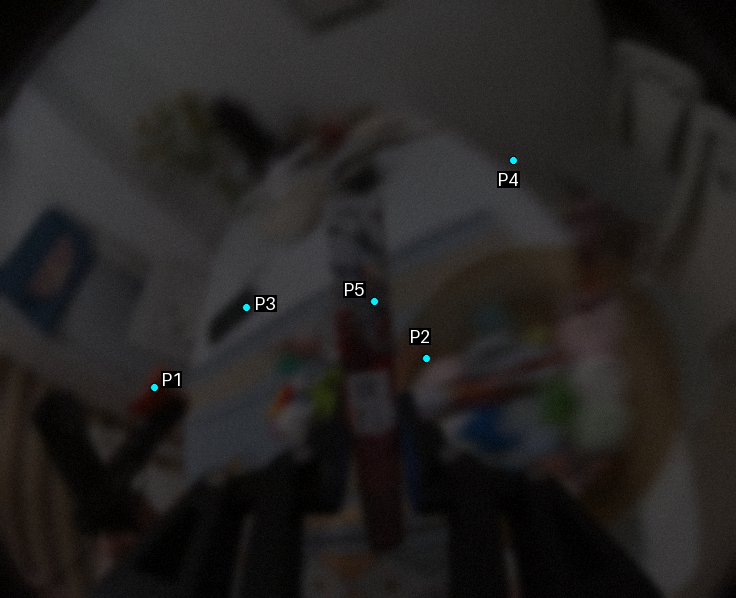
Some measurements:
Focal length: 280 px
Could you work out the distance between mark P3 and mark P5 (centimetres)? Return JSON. {"estimate_cm": 52.3}
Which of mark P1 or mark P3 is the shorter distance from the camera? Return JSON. {"estimate": "mark P1"}
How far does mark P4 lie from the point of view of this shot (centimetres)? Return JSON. {"estimate_cm": 93.9}
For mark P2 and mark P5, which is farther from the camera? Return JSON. {"estimate": "mark P2"}
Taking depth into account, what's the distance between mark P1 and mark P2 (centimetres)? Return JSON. {"estimate_cm": 24.6}
